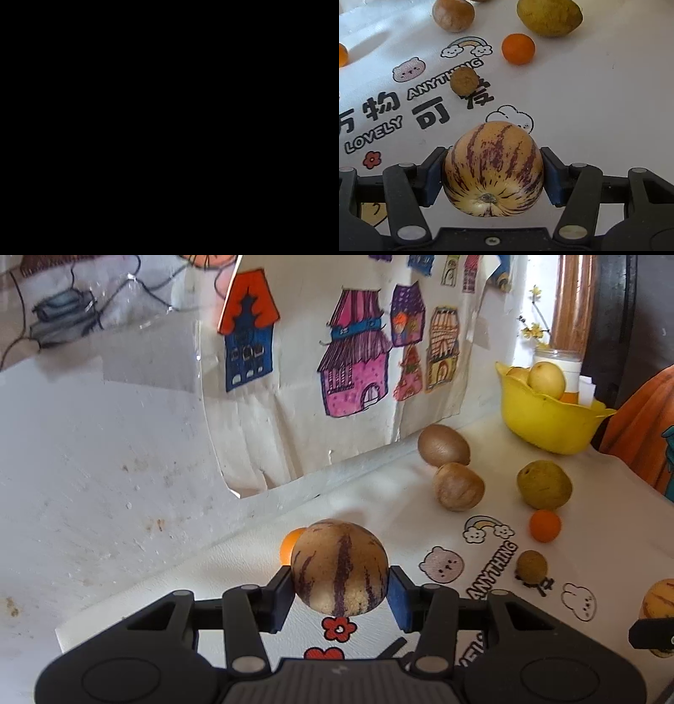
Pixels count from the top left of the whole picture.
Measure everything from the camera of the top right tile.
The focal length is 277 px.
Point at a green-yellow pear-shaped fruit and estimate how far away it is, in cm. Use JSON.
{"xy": [549, 13], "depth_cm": 27.6}
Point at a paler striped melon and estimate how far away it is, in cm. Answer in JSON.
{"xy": [492, 168], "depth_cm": 11.0}
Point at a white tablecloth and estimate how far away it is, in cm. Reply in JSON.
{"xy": [637, 73], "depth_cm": 26.0}
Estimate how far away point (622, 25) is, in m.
0.311
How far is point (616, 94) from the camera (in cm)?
24.7
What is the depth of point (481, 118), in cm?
24.8
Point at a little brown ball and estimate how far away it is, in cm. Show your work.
Pixel: (465, 81)
Edges: (455, 68), (472, 94)
Size in the image = sqrt((472 - 455)**2 + (94 - 68)**2) = 31 px
Physical size ~ 3.0 cm
Depth = focal length * physical size / size in the image = 277 * 3.0 / 31 = 26.8 cm
